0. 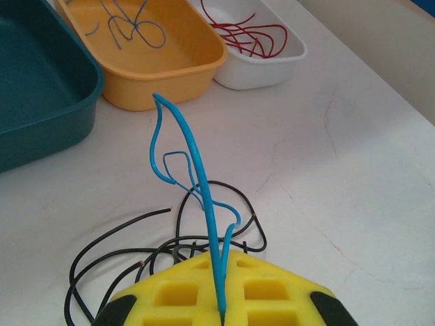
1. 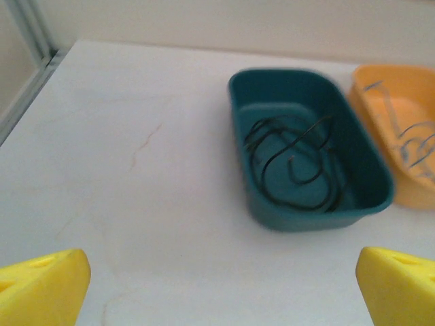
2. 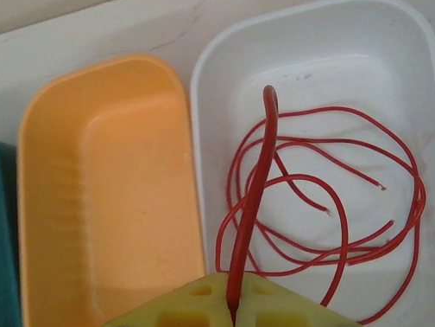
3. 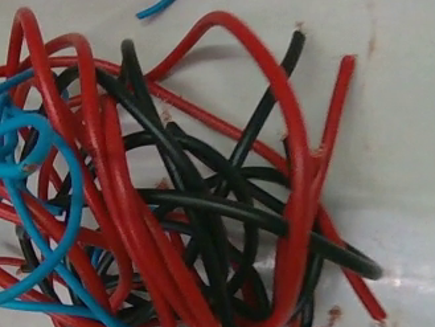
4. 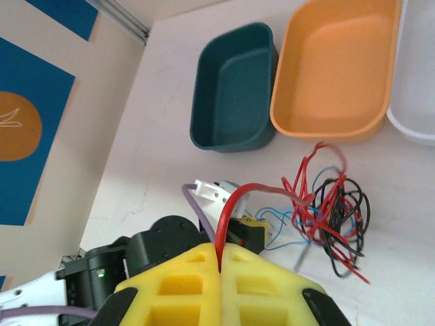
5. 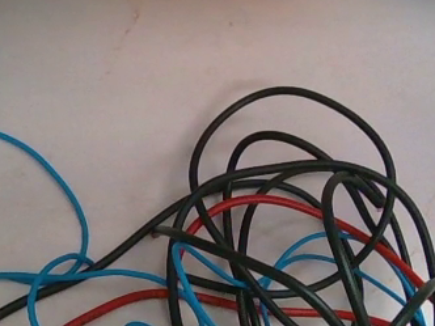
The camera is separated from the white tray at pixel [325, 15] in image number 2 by 23.5 cm.
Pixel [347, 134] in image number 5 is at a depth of 23.8 cm.
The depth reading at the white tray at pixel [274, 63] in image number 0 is 37.5 cm.
